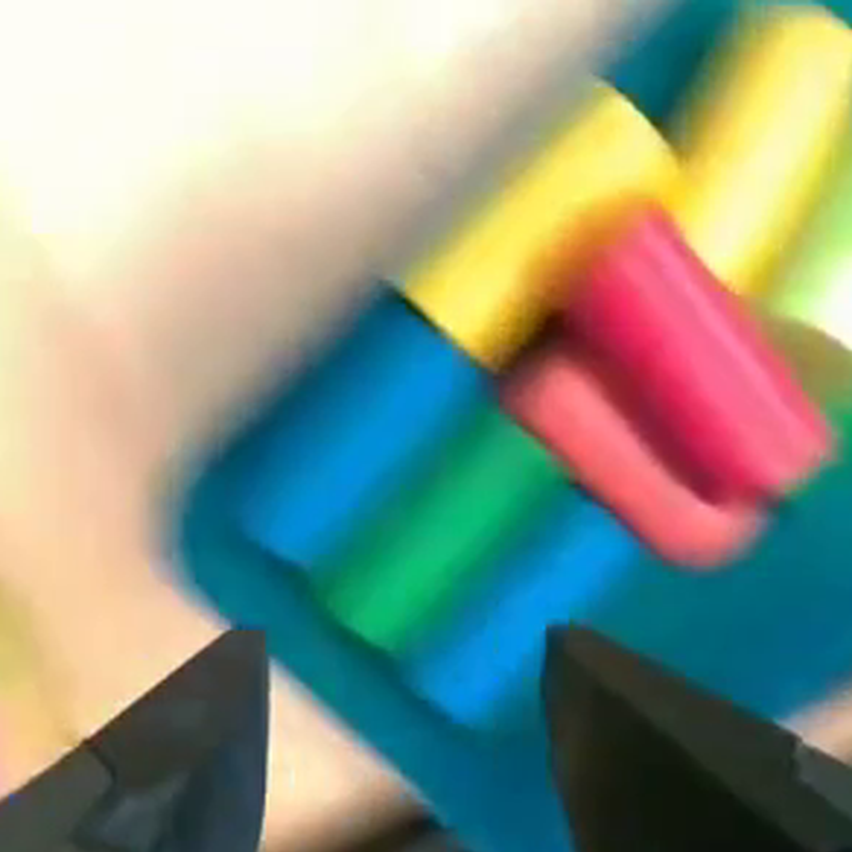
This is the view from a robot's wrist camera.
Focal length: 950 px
For the blue block seen at x=366, y=412, the width is 3.4 centimeters.
The distance from the camera to the yellow cylinder seen at x=768, y=118 is 19.9 centimeters.
The true length of the blue block seen at x=366, y=412, not its pixel size, is 6.1 centimeters.
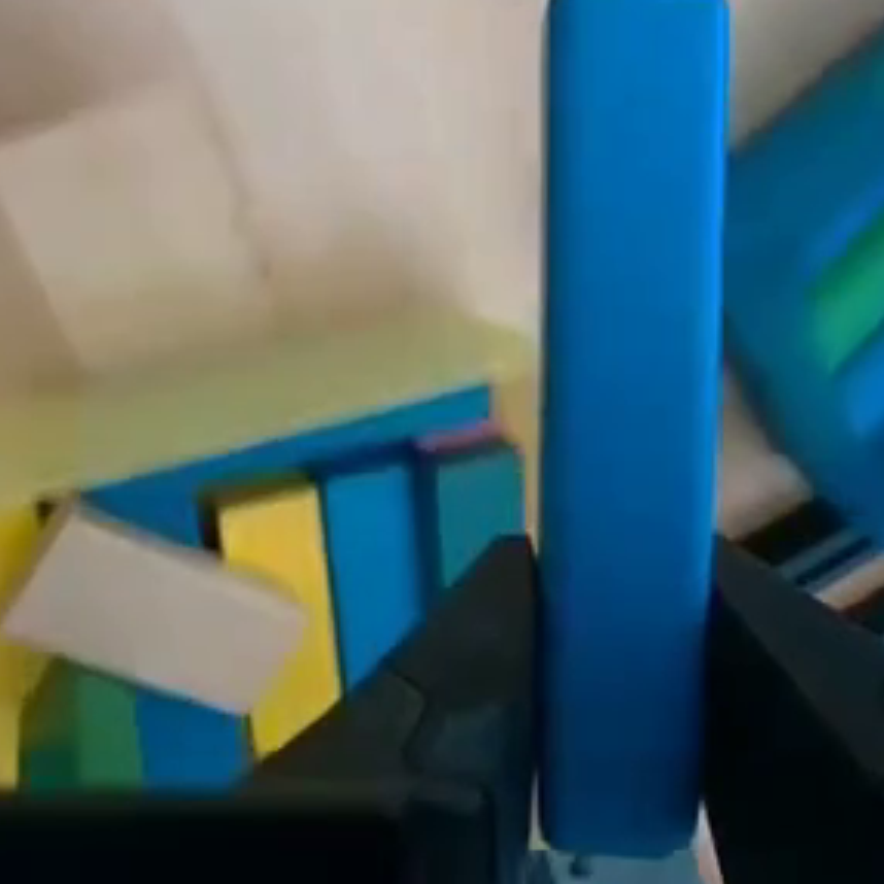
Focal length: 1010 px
For the plain wood block seen at x=131, y=604, the width is 3.3 centimeters.
The distance from the camera to the plain wood block seen at x=131, y=604 is 21.8 centimeters.
The true length of the plain wood block seen at x=131, y=604, not its pixel size, is 6.0 centimeters.
